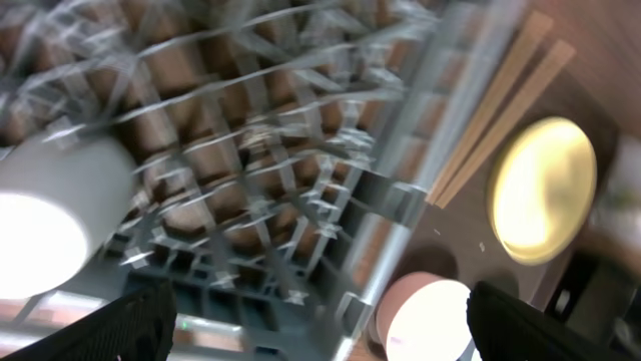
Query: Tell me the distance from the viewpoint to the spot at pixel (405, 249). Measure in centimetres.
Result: 37.4 cm or so.
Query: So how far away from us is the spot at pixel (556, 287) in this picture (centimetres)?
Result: Depth: 49.6 cm.
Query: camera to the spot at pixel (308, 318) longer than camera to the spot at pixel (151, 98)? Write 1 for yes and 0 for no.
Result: 1
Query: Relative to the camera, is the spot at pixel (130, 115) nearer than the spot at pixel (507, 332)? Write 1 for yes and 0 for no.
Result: 0
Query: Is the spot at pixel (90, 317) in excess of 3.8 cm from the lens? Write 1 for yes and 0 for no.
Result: 1
